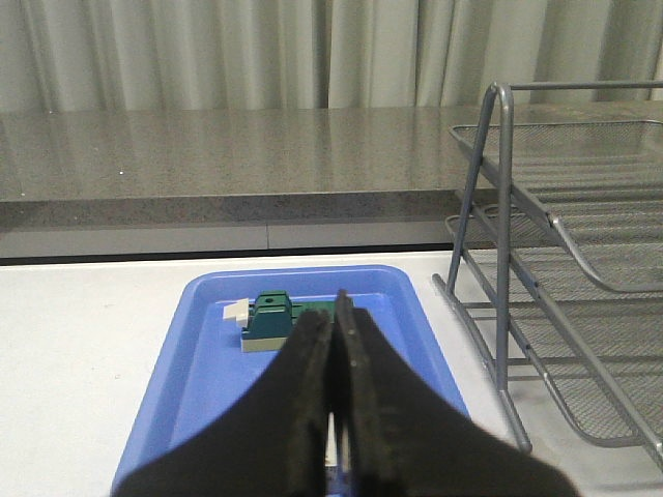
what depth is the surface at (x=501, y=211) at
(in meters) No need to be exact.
0.42 meters
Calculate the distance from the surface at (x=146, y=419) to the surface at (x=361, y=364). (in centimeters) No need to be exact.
37 centimeters
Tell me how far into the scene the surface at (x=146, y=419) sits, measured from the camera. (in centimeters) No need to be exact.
40 centimeters
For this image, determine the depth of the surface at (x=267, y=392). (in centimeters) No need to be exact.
8 centimeters
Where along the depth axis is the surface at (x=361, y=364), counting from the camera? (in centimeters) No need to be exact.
9 centimeters
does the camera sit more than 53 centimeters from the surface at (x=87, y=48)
yes
